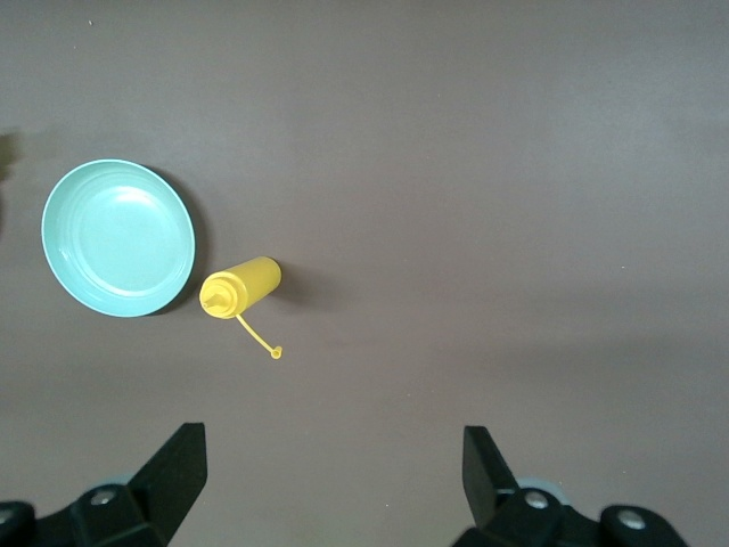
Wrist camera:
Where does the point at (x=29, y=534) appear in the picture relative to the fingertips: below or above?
below
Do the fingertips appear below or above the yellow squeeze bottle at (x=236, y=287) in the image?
below
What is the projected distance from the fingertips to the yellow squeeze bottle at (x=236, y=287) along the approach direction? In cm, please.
27.1 cm
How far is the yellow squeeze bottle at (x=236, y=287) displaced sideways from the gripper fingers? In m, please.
0.114 m left
